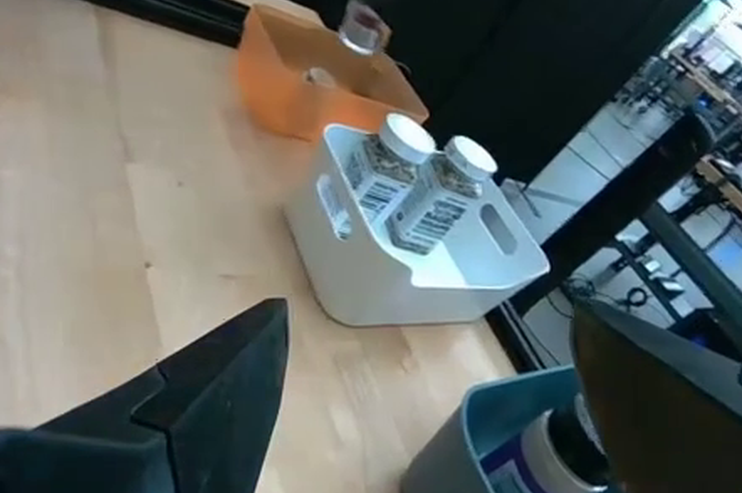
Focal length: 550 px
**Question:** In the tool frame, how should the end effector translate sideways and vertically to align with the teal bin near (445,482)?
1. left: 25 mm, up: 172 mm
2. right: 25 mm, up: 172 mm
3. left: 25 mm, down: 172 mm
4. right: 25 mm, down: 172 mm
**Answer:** 4. right: 25 mm, down: 172 mm

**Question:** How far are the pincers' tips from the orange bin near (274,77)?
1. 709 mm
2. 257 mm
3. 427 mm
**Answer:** 3. 427 mm

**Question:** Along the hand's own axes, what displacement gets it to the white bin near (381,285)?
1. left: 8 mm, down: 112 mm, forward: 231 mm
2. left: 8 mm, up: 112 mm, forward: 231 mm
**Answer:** 1. left: 8 mm, down: 112 mm, forward: 231 mm

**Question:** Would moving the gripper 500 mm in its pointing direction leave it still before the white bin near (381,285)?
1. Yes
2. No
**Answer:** 2. No

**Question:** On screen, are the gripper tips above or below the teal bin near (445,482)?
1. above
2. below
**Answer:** 1. above

